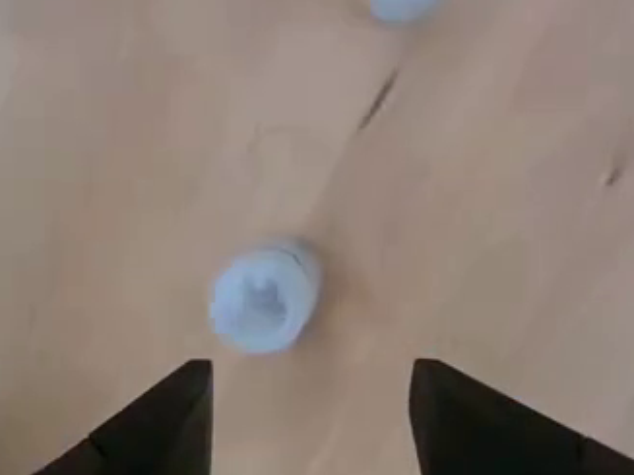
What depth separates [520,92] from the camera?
24.3cm

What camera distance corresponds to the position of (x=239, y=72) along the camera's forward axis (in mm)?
252

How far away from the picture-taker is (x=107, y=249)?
26.6cm

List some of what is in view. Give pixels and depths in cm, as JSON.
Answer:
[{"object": "pale bottle", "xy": [264, 297], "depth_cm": 20.1}]

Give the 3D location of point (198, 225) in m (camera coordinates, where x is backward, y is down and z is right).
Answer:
(-0.261, -0.005, -0.050)

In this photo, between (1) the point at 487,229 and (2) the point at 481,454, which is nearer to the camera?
(2) the point at 481,454

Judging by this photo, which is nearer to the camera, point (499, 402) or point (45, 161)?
point (499, 402)

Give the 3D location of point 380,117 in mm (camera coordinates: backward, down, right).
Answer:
(-249, -45, 24)

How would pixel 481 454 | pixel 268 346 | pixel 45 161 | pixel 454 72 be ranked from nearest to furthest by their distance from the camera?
pixel 481 454 < pixel 268 346 < pixel 454 72 < pixel 45 161

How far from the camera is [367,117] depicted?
9.81 inches

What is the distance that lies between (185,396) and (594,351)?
206mm

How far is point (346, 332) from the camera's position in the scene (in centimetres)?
26.0

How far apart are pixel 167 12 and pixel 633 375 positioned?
230 mm

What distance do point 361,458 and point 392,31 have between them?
172 millimetres

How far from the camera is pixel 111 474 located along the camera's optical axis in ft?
0.207

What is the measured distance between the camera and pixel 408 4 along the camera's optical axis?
22.0 centimetres

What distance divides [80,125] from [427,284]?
0.520ft

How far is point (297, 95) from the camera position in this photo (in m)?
0.251
